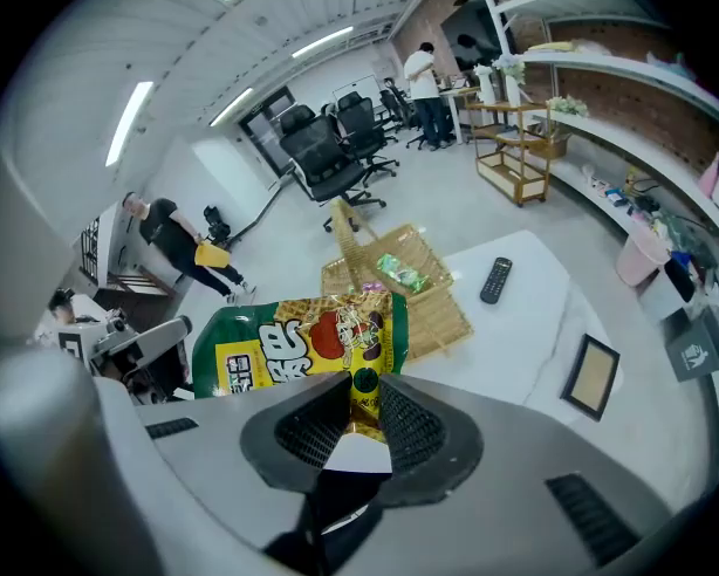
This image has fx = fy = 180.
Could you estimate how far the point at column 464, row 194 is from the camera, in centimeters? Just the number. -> 123.2
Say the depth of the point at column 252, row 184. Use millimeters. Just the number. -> 3837
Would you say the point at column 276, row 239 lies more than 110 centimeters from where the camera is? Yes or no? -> Yes
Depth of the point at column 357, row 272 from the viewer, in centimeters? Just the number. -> 18.9
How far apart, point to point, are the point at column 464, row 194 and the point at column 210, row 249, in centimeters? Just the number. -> 232.7
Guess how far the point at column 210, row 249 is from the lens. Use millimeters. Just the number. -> 1390
